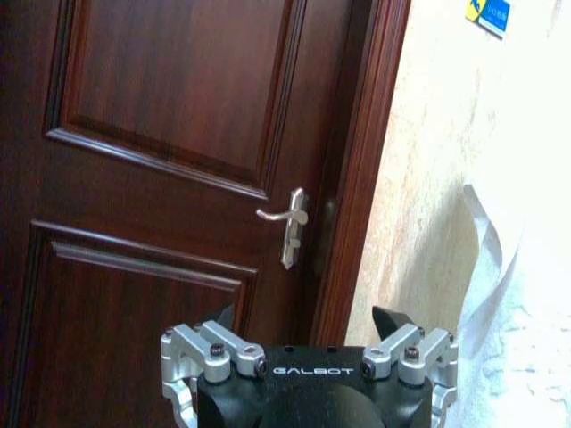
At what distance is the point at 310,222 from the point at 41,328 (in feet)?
1.860

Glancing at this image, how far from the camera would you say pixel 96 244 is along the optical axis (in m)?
0.585

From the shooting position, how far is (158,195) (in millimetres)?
609

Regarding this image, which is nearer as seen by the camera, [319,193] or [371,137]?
[371,137]

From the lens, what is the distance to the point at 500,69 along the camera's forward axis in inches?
27.98

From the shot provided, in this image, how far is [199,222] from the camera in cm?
63.5

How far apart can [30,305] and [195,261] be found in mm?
308

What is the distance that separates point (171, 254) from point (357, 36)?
54.6cm

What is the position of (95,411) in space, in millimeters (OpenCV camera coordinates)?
(-407, 304, 616)

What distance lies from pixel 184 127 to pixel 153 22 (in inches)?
6.33

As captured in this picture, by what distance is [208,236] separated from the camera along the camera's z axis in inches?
25.26

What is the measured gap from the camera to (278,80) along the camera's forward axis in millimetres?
659

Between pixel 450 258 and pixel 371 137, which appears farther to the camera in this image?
pixel 450 258

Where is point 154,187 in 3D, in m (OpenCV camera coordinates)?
(-0.277, -0.048, 0.606)

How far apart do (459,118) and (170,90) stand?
2.132ft

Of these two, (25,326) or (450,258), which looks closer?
(25,326)

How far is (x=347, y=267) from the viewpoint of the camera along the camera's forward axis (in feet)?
2.025

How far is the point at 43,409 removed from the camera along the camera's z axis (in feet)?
1.937

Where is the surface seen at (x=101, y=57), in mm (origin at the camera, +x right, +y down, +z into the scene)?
(-362, -233, 565)

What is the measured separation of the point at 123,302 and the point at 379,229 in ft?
1.830

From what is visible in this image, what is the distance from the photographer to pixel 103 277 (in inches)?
23.33
